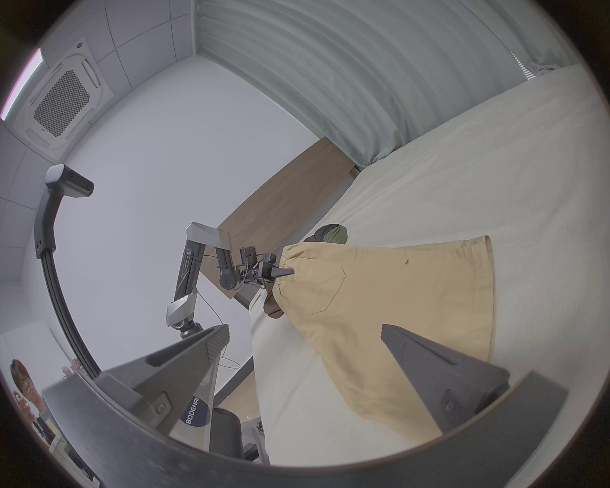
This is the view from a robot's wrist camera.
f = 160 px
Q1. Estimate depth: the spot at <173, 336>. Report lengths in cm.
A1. Maybe 89.5 centimetres.

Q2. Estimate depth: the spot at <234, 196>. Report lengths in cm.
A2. Maybe 111.4 centimetres.

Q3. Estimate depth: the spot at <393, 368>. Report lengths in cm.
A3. Maybe 15.3 centimetres.

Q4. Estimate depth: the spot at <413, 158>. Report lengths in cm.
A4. Maybe 63.3 centimetres.

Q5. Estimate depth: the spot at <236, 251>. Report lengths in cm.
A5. Maybe 103.9 centimetres.

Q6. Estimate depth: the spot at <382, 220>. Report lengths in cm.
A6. Maybe 47.9 centimetres.

